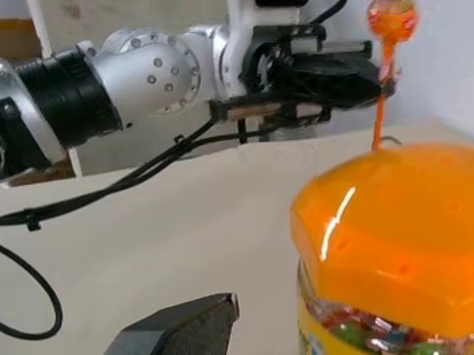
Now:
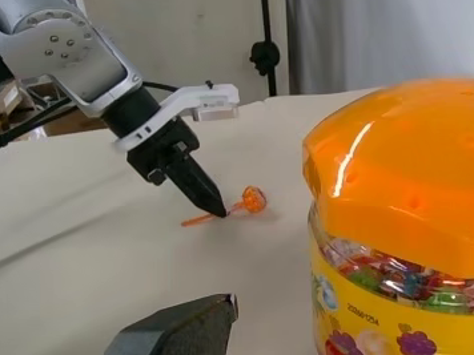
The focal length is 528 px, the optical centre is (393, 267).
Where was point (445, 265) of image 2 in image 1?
[432, 326]
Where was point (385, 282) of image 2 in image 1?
[371, 340]
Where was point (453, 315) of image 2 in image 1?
out of view
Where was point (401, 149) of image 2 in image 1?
[388, 217]
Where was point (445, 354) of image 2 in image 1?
out of view
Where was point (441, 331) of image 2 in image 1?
out of view
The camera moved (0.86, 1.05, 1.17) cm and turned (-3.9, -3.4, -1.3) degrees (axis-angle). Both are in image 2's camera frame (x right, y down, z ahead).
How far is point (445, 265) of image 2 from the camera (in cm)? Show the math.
Same point in image 1: (432, 326)
Lens distortion: small
Corrected for the turn = (432, 326) rotated by (3.9, 3.4, 1.3) degrees = (462, 291)
Disparity in y = 291 − 265 = 26 px
Pixels from centre = 291 − 267 = 24 px
Depth = (focal length × move down − pixels from centre × move ahead) ÷ disparity = (528 × 1.05 − 24 × 1.17) ÷ 26 = (554.4 − 28.08) ÷ 26 = 526.32 ÷ 26 = 20.2 cm
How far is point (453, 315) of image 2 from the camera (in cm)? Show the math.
Same point in image 1: out of view, so can't triangulate
Depth ≈ 21.6 cm
